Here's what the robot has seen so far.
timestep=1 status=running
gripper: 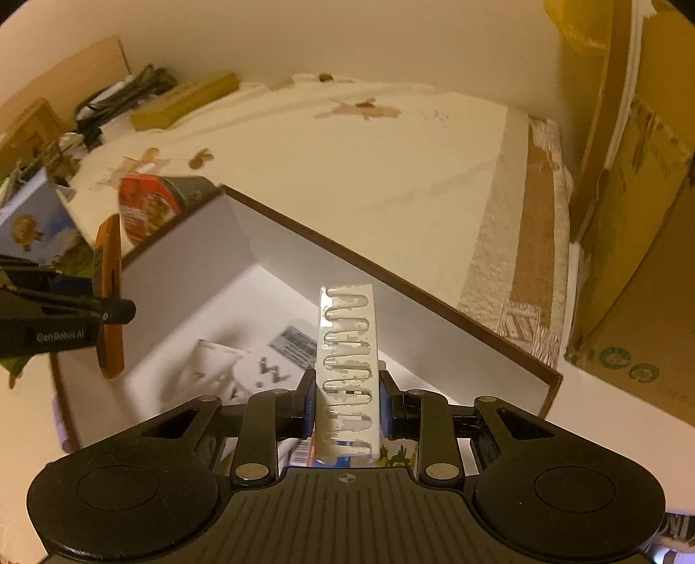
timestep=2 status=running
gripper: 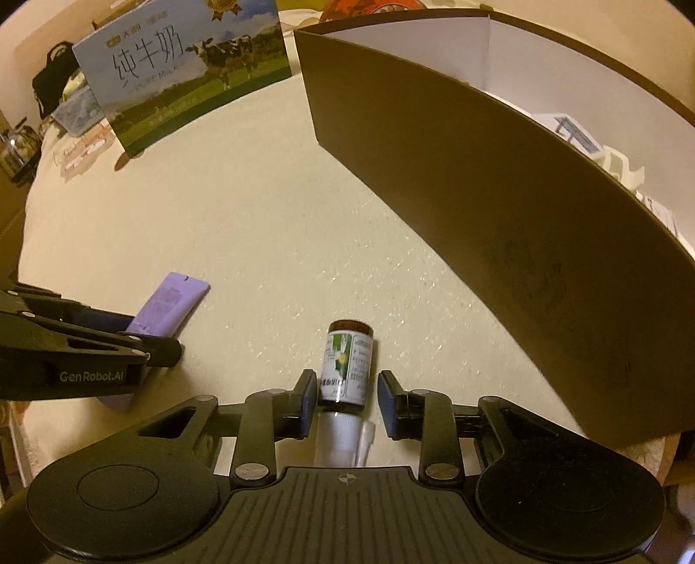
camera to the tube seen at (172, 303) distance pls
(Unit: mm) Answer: About 198 millimetres.
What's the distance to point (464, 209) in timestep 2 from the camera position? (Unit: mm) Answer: About 153 millimetres.
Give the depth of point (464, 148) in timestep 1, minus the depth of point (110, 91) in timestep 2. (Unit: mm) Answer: 248 millimetres.
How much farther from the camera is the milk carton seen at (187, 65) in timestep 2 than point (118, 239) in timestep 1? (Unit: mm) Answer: 115 millimetres.
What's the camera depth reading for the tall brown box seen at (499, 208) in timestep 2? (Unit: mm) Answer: About 129 millimetres.
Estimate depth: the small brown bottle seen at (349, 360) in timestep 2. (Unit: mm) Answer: About 135 millimetres.
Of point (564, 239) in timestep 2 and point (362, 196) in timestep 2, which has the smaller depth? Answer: Point (564, 239) in timestep 2.
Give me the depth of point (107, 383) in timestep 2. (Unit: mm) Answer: About 106 millimetres.
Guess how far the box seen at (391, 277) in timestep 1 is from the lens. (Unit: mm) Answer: About 205 millimetres.
